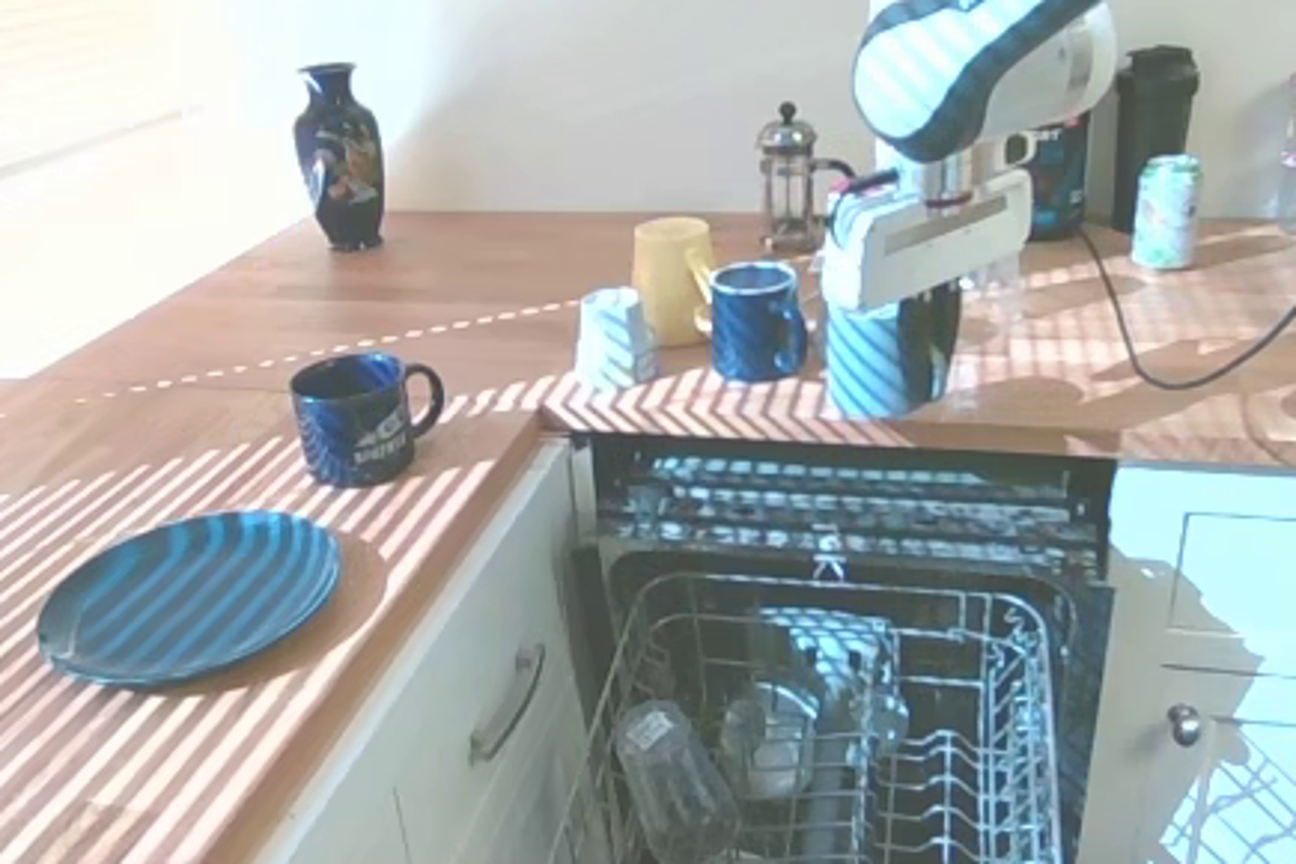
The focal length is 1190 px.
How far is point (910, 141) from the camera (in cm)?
72.5
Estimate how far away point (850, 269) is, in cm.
84.8
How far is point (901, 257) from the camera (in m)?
0.868
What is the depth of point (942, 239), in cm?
89.0
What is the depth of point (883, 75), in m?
0.719
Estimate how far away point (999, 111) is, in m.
0.718
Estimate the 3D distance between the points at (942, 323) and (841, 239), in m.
0.136
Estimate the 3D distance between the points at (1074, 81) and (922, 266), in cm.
18.5
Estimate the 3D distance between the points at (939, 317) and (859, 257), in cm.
12.0
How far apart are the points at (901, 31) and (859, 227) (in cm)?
16.5
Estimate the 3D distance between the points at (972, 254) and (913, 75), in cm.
24.9
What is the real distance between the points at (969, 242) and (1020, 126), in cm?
17.2
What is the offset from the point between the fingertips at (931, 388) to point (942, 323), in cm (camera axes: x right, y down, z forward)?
0.1, -5.2, -3.0
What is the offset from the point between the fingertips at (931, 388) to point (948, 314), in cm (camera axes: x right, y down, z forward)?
0.6, -5.9, -2.9
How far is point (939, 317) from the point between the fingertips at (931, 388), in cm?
6.6
